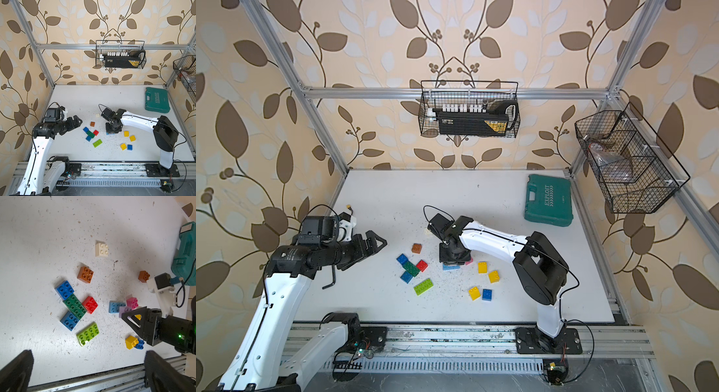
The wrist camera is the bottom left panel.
Q1. How far must the arm move sideways so the gripper is aligned with the green long brick located at <75, 306> (m)? Count right as positive.
A1. -0.034

Q2. Tell me the distance from the viewpoint to the blue brick located at <65, 289>. Measure in m.
A2. 0.269

Q3. Say how far the tool tip is from the red brick located at <90, 305>. Measure in m.
A3. 0.212

